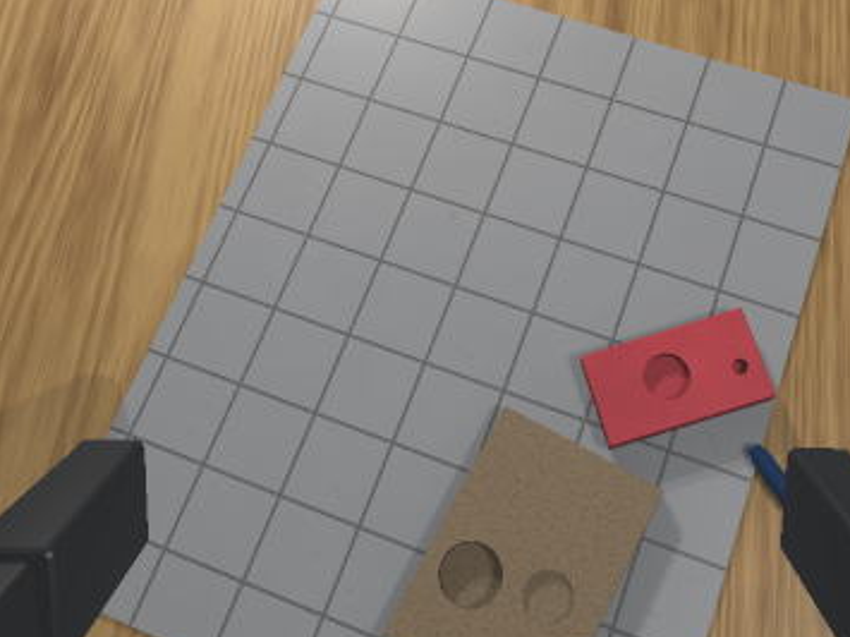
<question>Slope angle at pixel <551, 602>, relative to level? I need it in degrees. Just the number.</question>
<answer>0</answer>
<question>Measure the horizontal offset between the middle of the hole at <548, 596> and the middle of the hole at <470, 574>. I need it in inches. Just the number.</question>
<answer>1.4</answer>
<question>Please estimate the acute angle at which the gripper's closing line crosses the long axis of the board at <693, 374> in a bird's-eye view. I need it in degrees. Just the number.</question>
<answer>17</answer>
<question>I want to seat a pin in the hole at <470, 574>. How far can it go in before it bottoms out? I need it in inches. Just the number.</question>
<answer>0.4</answer>
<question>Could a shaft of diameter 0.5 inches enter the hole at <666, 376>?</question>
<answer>yes</answer>
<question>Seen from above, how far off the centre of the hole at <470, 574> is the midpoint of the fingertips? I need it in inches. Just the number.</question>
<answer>1.3</answer>
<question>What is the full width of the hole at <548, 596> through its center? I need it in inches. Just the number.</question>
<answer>0.9</answer>
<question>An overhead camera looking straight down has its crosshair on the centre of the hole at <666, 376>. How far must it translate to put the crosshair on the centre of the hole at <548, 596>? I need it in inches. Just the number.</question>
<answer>4.5</answer>
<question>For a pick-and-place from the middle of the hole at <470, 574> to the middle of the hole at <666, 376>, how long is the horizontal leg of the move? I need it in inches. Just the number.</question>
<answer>5.1</answer>
